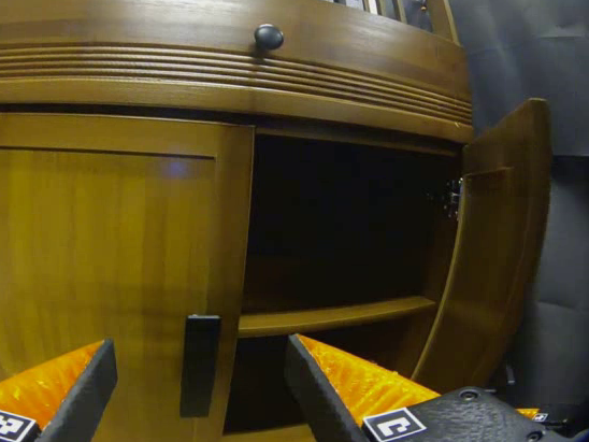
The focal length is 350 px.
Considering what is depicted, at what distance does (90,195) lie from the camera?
0.727 feet

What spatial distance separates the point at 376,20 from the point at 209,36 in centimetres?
18.2

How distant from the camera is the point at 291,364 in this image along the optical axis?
0.144 m

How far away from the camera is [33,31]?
16.7 cm

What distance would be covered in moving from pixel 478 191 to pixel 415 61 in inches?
6.68

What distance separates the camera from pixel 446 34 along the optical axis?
0.387 metres

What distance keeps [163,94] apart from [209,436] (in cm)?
42.3

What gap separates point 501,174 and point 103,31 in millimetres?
391

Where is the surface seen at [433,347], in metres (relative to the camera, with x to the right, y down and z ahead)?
(0.189, 0.185, 0.395)

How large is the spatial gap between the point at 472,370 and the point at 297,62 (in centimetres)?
41.1

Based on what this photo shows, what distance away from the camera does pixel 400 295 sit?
0.434 meters

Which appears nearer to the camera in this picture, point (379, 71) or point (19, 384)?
point (19, 384)

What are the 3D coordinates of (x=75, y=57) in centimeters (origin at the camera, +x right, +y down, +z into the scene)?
(-15.6, -13.8, 18.8)

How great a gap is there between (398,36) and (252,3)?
163 millimetres

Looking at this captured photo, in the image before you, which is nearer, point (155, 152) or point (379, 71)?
point (155, 152)

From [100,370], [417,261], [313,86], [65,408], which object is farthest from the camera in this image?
[417,261]

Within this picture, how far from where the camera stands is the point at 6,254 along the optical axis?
0.640ft

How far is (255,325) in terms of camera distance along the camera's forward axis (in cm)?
32.4

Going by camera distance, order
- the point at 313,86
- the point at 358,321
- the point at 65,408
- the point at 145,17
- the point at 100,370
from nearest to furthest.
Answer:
the point at 65,408, the point at 100,370, the point at 145,17, the point at 313,86, the point at 358,321

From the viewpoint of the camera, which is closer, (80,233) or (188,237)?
(80,233)

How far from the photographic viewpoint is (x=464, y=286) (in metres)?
0.358

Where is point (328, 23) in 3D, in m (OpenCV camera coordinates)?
(0.043, -0.205, 0.272)

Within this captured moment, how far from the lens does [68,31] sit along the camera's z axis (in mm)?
181
